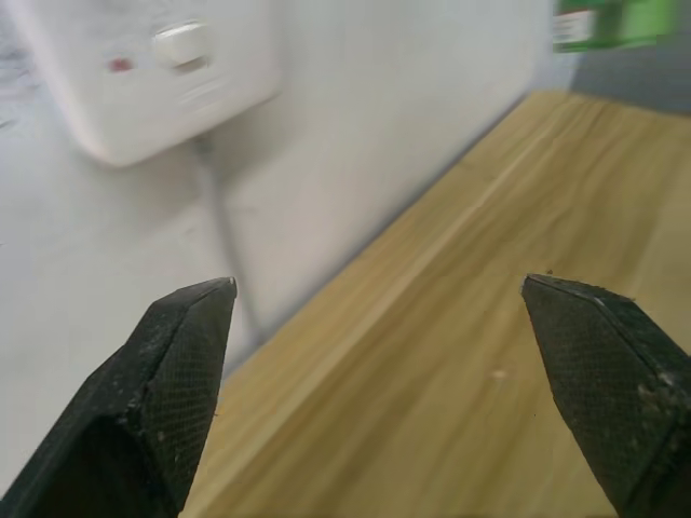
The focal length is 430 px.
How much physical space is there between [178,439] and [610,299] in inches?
3.08

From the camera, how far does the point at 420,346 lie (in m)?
0.308

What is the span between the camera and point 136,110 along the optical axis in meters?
0.163

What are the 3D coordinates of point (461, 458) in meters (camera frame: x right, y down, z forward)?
(0.070, 0.119, 0.252)

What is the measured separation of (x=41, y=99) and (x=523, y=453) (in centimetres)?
29.4

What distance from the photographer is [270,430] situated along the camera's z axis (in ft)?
0.912

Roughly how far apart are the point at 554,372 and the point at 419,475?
0.191 metres

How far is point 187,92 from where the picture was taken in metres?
0.175

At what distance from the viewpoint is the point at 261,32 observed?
0.190 m

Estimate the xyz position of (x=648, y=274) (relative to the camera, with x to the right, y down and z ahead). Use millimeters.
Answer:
(235, 13, 327)

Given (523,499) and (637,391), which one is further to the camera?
(523,499)

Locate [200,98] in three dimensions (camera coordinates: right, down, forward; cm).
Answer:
(-6.1, -6.7, 18.1)

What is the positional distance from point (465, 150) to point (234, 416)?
1.306ft

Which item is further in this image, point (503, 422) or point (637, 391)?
point (503, 422)

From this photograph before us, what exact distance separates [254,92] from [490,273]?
0.774 feet

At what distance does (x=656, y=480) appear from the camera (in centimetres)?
6.1

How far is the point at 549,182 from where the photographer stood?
0.421m

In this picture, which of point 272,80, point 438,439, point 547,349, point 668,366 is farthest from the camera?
point 438,439

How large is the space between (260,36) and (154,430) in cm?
17.9

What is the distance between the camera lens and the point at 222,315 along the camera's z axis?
0.303 ft

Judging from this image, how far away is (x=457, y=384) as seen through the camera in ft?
0.933

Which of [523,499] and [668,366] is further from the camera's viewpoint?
[523,499]

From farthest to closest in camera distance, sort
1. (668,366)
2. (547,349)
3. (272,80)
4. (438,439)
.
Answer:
1. (438,439)
2. (272,80)
3. (547,349)
4. (668,366)
